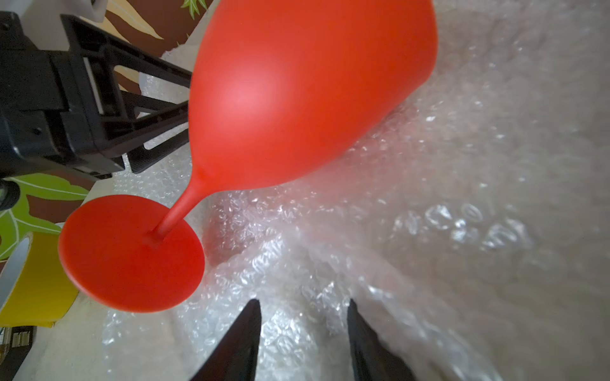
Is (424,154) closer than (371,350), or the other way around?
(371,350)

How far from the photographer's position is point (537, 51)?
3.65 inches

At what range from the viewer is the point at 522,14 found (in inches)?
3.96

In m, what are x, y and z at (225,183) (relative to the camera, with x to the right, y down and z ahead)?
(-0.037, -0.003, 0.101)

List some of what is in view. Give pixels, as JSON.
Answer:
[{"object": "glass", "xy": [297, 98]}]

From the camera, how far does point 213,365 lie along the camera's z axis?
61 mm

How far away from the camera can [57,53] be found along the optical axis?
0.351ft

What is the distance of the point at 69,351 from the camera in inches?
8.00

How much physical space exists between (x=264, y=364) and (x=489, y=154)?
0.452 ft

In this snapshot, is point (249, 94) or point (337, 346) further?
point (337, 346)

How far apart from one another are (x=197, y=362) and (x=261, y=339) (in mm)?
53

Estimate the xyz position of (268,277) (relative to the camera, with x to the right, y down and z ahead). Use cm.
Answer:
(-2.0, 4.7, 12.2)

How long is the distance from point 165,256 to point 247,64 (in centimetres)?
11.6

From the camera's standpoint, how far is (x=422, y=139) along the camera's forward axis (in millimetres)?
105

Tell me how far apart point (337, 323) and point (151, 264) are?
0.107 metres

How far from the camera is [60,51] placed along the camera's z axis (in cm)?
10.7

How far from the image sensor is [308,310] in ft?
0.343

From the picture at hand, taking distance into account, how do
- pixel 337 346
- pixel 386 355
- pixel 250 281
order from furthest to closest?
pixel 250 281, pixel 337 346, pixel 386 355
